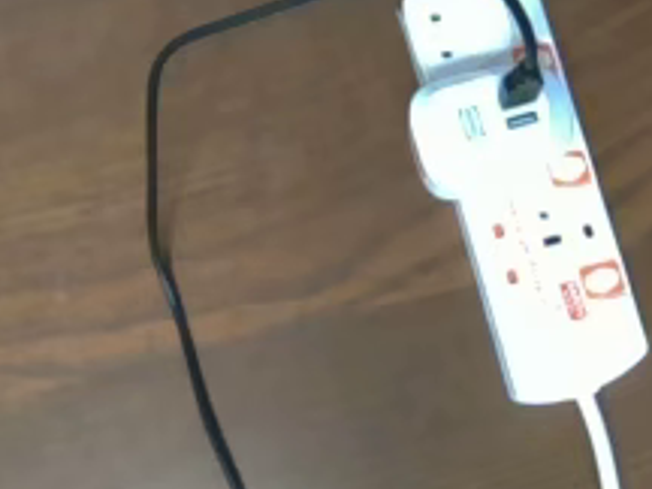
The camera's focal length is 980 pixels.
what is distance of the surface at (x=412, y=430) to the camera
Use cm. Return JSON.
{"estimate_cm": 46.8}
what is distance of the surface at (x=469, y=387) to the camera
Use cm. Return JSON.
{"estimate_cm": 47.0}
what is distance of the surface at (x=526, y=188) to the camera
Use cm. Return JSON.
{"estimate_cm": 46.0}
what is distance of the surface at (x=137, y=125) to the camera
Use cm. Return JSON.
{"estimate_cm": 50.0}
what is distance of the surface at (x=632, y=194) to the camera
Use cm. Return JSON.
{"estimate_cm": 48.5}
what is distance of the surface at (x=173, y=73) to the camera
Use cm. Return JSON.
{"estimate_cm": 50.3}
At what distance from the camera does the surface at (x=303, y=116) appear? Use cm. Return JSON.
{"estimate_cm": 49.7}
